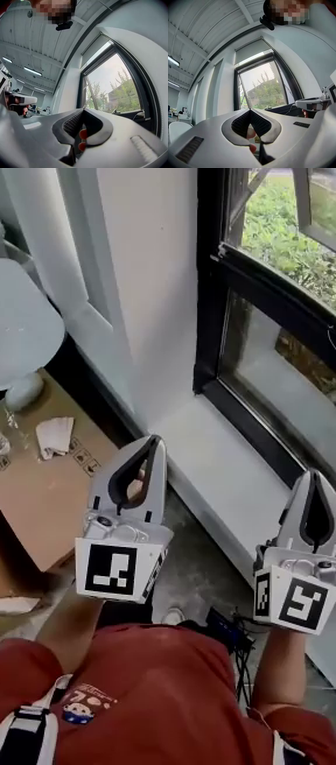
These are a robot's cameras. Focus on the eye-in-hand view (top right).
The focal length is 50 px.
The 3D distance between the pale grey screen located at (251,50) and pixel (261,42) comes to 30.4 centimeters.
For pixel (286,107) versus the pale grey screen located at (251,50), the deeper object is the pale grey screen located at (251,50).
Between pixel (245,56) and pixel (286,107), the distance is 98.7 centimeters.
By my estimate, pixel (211,73) is 120.3 centimeters from the camera.
From the camera's viewpoint, the closer of pixel (261,42) and pixel (225,43) is pixel (261,42).
Of pixel (279,61) and pixel (245,56), the shallower in depth is pixel (279,61).
